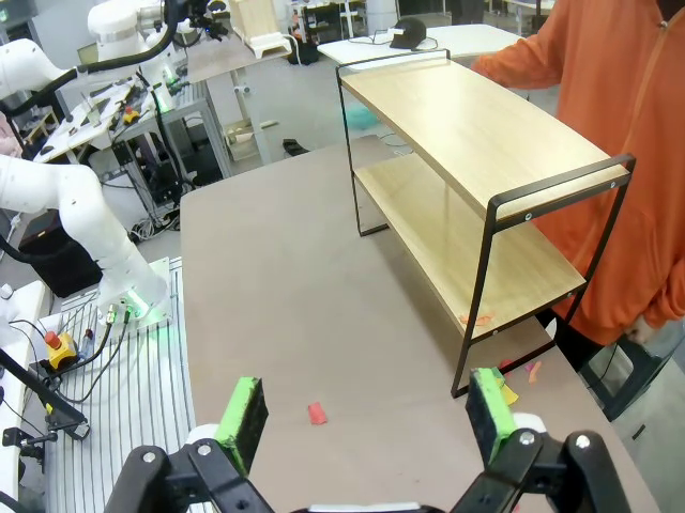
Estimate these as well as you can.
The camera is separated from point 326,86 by 3.79 m.
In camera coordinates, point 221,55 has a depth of 2.01 m.
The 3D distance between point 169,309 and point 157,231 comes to 1.72 m.
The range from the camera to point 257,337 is 0.67 m.
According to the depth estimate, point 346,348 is 0.63 m from the camera.
